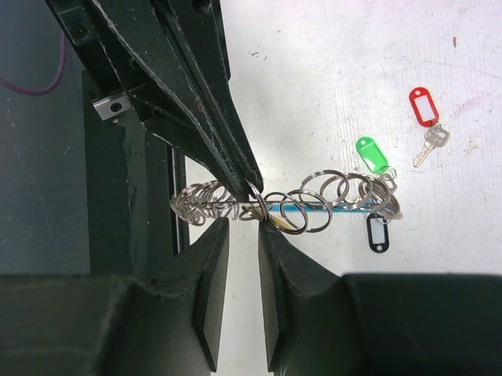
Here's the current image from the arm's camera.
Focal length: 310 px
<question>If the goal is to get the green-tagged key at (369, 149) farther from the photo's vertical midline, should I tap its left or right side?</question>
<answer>left</answer>
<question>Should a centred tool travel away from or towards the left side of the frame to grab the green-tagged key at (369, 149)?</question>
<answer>away from</answer>
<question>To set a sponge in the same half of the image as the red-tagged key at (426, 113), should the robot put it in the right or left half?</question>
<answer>right</answer>
